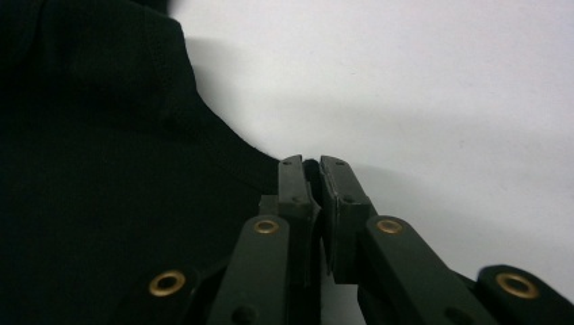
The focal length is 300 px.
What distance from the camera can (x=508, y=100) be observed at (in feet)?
0.42

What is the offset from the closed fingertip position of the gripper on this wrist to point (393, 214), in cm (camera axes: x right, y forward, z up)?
(3.5, 0.8, -1.5)

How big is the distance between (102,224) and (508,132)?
17.4 centimetres

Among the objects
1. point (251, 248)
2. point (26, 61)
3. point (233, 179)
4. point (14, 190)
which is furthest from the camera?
point (26, 61)

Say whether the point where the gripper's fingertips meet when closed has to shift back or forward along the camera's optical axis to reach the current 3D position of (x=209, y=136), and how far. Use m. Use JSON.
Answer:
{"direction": "forward", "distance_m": 0.020}

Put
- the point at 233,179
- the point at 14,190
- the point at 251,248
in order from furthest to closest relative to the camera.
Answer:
the point at 14,190, the point at 233,179, the point at 251,248

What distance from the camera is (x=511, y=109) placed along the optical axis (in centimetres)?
12.6

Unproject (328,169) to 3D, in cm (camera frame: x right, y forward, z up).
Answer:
(1.3, 9.5, -0.3)

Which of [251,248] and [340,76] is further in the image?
[340,76]

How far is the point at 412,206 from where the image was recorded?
0.395ft

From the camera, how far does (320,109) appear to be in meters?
0.14

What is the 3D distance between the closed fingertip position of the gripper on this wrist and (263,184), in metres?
0.02

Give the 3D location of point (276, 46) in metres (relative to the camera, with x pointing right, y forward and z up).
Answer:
(-0.005, 0.163, 0.064)

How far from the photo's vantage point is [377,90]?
142mm

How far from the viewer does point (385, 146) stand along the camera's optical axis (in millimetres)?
131

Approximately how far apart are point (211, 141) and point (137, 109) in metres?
0.05

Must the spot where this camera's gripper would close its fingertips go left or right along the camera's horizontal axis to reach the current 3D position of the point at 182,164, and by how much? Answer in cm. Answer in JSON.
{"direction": "left", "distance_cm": 5.5}

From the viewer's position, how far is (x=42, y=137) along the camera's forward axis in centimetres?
16.1

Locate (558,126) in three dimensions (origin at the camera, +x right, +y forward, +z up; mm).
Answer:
(112, 120, 14)

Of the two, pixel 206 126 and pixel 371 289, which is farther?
pixel 206 126

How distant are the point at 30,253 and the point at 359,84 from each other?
0.16m

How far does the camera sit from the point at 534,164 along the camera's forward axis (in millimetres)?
117

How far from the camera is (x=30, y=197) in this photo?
139mm

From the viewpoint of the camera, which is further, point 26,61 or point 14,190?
point 26,61

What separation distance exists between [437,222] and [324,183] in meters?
0.06

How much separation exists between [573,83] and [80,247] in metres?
0.21
